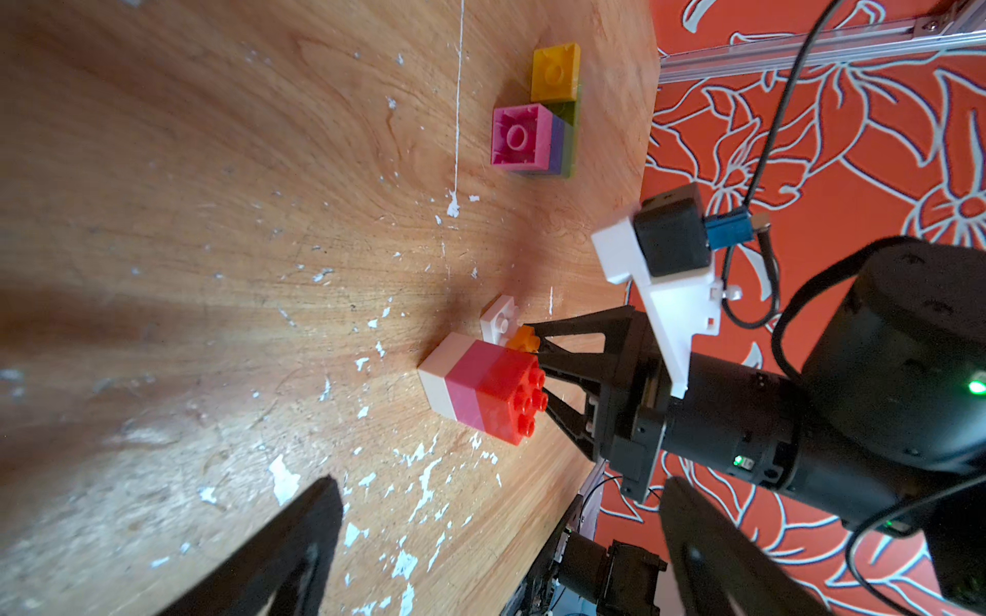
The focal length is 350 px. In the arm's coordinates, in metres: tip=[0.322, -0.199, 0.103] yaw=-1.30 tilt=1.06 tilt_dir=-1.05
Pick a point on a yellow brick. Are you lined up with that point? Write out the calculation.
Yellow brick: pixel (556, 60)
Going straight down, the gripper lands at: (311, 406)
Error right in the image ≈ 0.184 m
Error up in the image ≈ 0.161 m
Image right, in the arm's axes = (cos(yaw), sin(yaw)) = (cos(-1.30), sin(-1.30)) = (0.267, -0.964)
Image up, in the arm's axes = (-sin(yaw), cos(yaw)) = (0.964, 0.267)
Move = error right × image right + error up × image up = 0.184 × (0.267, -0.964) + 0.161 × (0.964, 0.267) = (0.204, -0.134) m
Goal = tip + move = (0.322, -0.199) + (0.204, -0.134) = (0.526, -0.333) m
Length of the move = √(0.204² + (-0.134)²) = 0.244 m
Lined up (within 0.02 m)? 0.244 ≥ 0.02, so no
